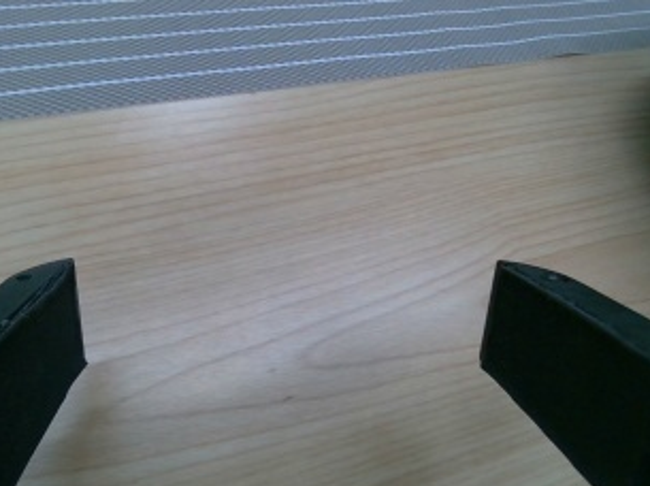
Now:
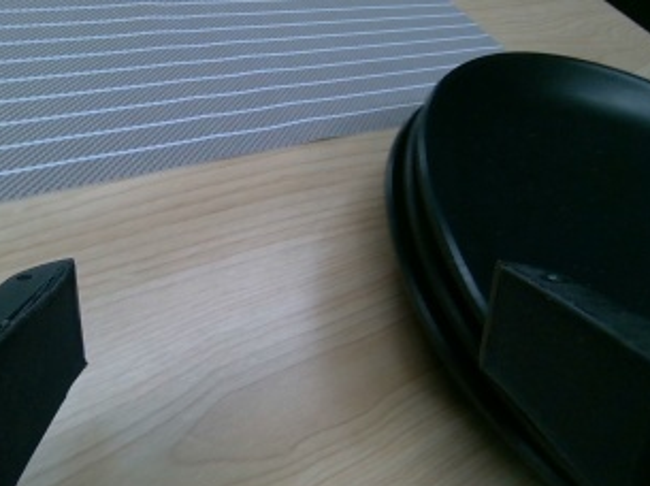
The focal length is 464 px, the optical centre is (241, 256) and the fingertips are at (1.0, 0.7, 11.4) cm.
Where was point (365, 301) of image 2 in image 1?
[642, 200]
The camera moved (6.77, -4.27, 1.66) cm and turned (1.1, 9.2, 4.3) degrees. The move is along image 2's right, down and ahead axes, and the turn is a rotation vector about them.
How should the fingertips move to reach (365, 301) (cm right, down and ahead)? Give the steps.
Same point in image 1: (642, 200)
Lens distortion: small
Corrected for the turn = (642, 200) rotated by (-1.1, -9.2, -4.3) degrees = (522, 191)
Shift in x = 522 − 365 = 157 px
Pixels from centre = 522 − 241 = 281 px
Depth = (focal length × move right − pixels from centre × move ahead) ÷ shift = (464 × 6.77 − 281 × 1.66) ÷ 157 = (3141.28 − 466.46) ÷ 157 = 2674.82 ÷ 157 = 17.0 cm
Right of the camera = (x − centre x) × depth ÷ focal length = (365 − 241) × 17.0 ÷ 464 = 4.5 cm
Down from the camera = (y − centre y) × depth ÷ focal length = (301 − 256) × 17.0 ÷ 464 = 1.6 cm
From the fingertips = (right, down, depth) − fingertips = (4.5, 1.6, 17.0) − (1.0, 0.7, 11.4) = (3.5, 0.9, 5.6) cm
Between the fingers? no
